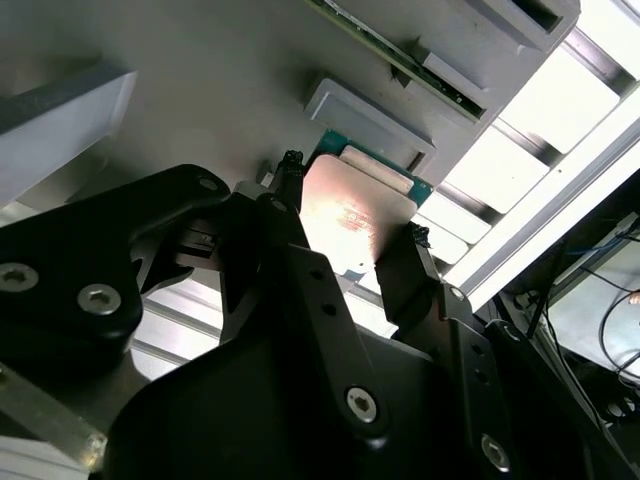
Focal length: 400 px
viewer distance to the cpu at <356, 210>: 6 inches.
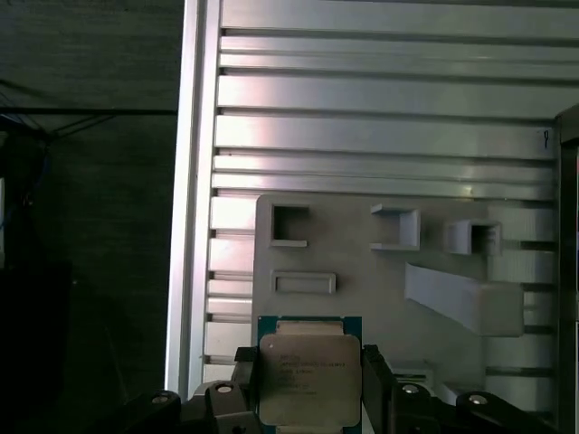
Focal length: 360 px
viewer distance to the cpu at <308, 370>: 6 inches.
